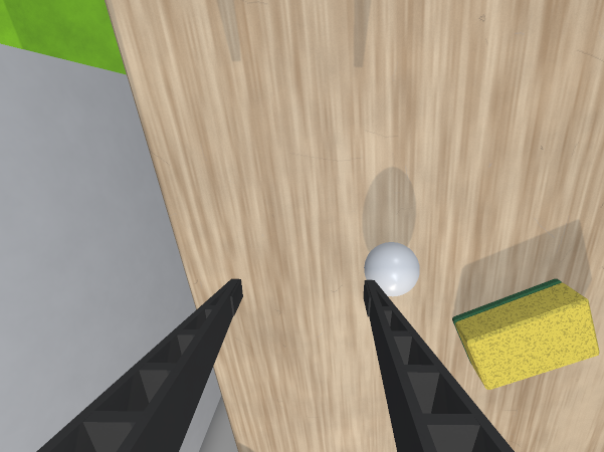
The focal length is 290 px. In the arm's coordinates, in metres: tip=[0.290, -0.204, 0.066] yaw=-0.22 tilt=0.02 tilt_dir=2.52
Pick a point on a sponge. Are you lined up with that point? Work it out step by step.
Sponge: pixel (528, 333)
Where the gripper would land: (310, 239)
Error right in the picture ≈ 0.164 m
Error up in the picture ≈ -0.062 m
Picture right, in the arm's axes = (cos(yaw), sin(yaw)) = (cos(-0.22), sin(-0.22)) = (0.976, -0.218)
Picture up, in the arm's axes = (-sin(yaw), cos(yaw)) = (0.218, 0.976)
Move = error right × picture right + error up × picture up = 0.164 × (0.976, -0.218) + (-0.062) × (0.218, 0.976) = (0.147, -0.096) m
New position = tip + move = (0.290, -0.204) + (0.147, -0.096) = (0.437, -0.300) m
Length of the move = √(0.147² + (-0.096)²) = 0.176 m
Lined up (within 0.02 m)? 0.176 ≥ 0.02, so no
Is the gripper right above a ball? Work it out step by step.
Ball: pixel (392, 268)
Where the gripper would land: (310, 239)
Error right in the picture ≈ 0.058 m
Error up in the picture ≈ -0.006 m
Picture right, in the arm's axes = (cos(yaw), sin(yaw)) = (cos(-0.22), sin(-0.22)) = (0.976, -0.218)
Picture up, in the arm's axes = (-sin(yaw), cos(yaw)) = (0.218, 0.976)
Move = error right × picture right + error up × picture up = 0.058 × (0.976, -0.218) + (-0.006) × (0.218, 0.976) = (0.055, -0.019) m
New position = tip + move = (0.290, -0.204) + (0.055, -0.019) = (0.345, -0.223) m
Length of the move = √(0.055² + (-0.019)²) = 0.058 m
Lined up (within 0.02 m)? 0.058 ≥ 0.02, so no
